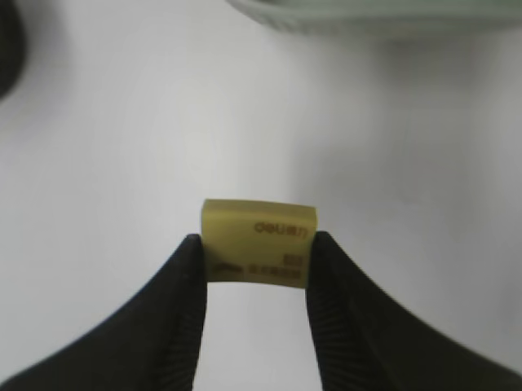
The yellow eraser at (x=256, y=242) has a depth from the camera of 10 cm.
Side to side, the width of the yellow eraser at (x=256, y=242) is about 3 cm.
